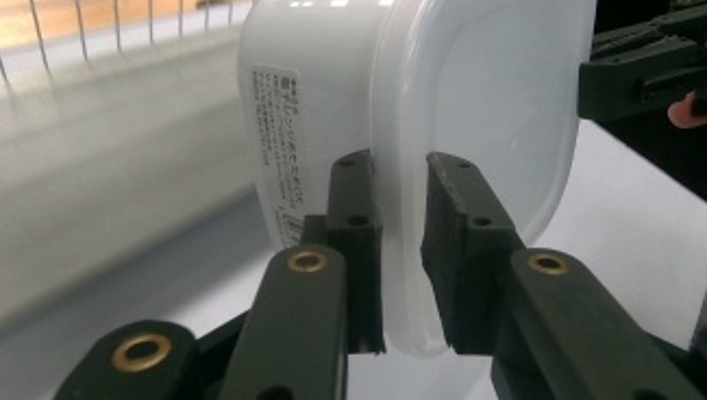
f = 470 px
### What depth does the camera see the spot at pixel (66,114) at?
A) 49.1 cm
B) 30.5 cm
B

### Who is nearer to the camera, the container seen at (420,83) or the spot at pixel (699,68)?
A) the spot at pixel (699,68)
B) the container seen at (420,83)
B

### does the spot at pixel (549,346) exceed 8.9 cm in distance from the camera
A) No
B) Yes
A

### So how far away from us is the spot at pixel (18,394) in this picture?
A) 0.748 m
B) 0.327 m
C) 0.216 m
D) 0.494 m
C

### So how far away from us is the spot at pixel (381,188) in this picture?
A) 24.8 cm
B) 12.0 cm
B

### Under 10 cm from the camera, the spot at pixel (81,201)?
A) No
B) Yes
A

